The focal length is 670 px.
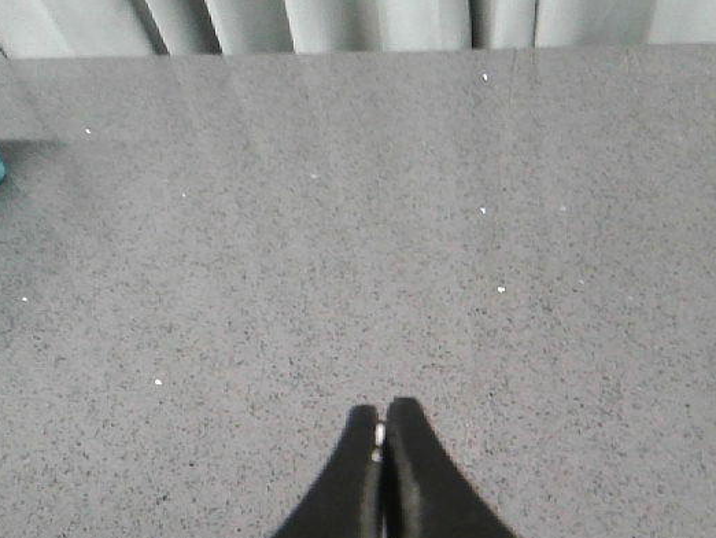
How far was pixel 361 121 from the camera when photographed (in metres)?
0.61

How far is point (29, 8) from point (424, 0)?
0.44 m

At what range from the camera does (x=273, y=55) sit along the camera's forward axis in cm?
71.3

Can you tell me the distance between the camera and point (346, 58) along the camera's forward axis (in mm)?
686

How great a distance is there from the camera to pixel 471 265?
46.9 centimetres

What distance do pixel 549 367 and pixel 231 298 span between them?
22.4 cm

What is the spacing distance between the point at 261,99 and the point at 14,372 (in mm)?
331

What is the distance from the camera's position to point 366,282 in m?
0.47

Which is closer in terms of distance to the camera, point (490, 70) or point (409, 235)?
point (409, 235)

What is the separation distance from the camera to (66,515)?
0.39 metres

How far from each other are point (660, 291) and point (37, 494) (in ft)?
1.30

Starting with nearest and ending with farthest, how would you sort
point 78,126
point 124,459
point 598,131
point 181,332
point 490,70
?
point 124,459
point 181,332
point 598,131
point 490,70
point 78,126

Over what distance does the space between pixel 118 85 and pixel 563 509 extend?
60.1cm

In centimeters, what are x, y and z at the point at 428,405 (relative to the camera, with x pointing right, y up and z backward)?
(4.2, -8.1, -39.9)

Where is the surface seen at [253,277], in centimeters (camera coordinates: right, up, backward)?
(-7.6, -0.6, -49.5)

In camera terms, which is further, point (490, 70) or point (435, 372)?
point (490, 70)

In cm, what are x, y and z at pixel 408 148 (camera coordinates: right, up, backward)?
(4.3, 10.2, -57.2)

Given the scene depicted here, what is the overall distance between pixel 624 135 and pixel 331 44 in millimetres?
325

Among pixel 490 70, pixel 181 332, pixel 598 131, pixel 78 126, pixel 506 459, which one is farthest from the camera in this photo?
pixel 78 126

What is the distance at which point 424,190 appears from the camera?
533 mm

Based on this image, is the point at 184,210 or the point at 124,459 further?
the point at 184,210

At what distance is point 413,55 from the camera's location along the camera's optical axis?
67.0 centimetres

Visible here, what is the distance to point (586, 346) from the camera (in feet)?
1.34
